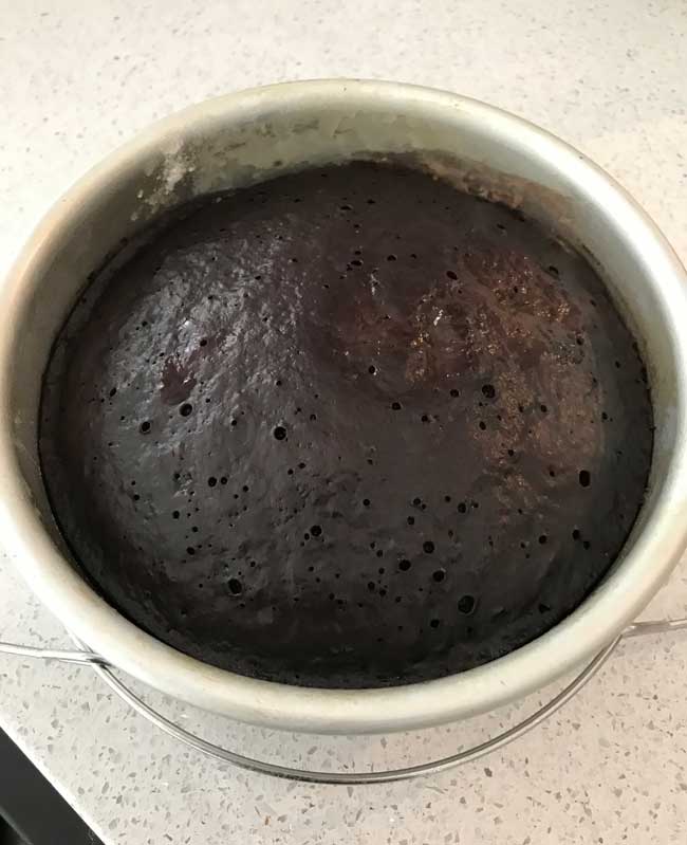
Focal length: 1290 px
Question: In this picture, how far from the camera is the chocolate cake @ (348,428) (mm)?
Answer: 411 millimeters.

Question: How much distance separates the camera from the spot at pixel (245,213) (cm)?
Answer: 46.9 centimeters.

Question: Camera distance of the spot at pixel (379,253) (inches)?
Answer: 17.4 inches.

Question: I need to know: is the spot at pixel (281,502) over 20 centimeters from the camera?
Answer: Yes.

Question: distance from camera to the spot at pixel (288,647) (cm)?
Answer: 41.0 centimeters.

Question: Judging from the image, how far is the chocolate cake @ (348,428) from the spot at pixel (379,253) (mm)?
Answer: 68 millimeters.

